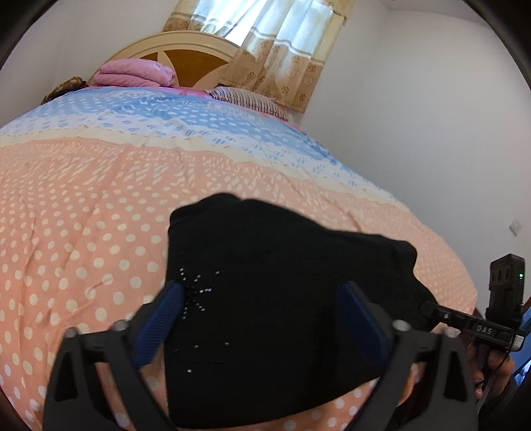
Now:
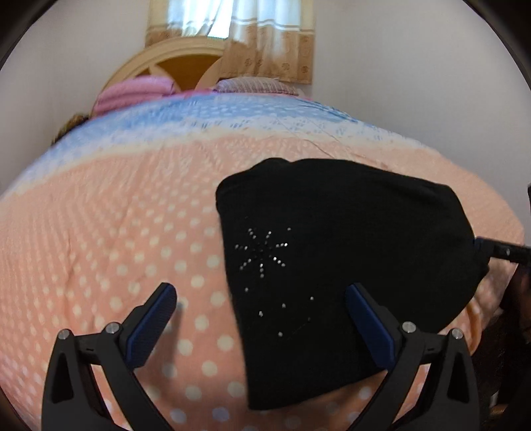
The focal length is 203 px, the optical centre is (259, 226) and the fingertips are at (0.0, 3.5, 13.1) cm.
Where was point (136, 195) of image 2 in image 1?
[106, 191]
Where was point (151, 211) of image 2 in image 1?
[117, 214]
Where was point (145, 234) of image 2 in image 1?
[107, 239]
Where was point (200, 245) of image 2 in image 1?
[156, 265]
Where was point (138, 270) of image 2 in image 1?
[96, 276]
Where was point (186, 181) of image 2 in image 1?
[156, 191]
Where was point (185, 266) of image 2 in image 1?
[139, 283]
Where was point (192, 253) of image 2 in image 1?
[148, 271]
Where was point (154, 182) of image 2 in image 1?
[126, 182]
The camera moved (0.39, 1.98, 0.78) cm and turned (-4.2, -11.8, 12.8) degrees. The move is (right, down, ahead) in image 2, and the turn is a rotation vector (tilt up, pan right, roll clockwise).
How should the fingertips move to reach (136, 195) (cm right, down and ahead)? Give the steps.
In image 1: (106, 191)
Lens distortion: too large to triangulate
Estimated depth ~ 21.9 cm
Right of the camera ~ -15.5 cm
Down from the camera ~ -3.8 cm
From the fingertips = (right, down, depth) - fingertips = (-15.5, -3.8, 21.9) - (0.0, 3.5, 13.1) = (-15.5, -7.3, 8.8) cm
Would the fingertips close on that exact spot? no
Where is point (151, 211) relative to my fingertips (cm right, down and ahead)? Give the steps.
In image 1: (117, 214)
Lens distortion: too large to triangulate
Estimated depth ~ 19.2 cm
Right of the camera ~ -11.3 cm
Down from the camera ~ -1.6 cm
From the fingertips = (right, down, depth) - fingertips = (-11.3, -1.6, 19.2) - (0.0, 3.5, 13.1) = (-11.3, -5.1, 6.1) cm
Would the fingertips close on that exact spot? no
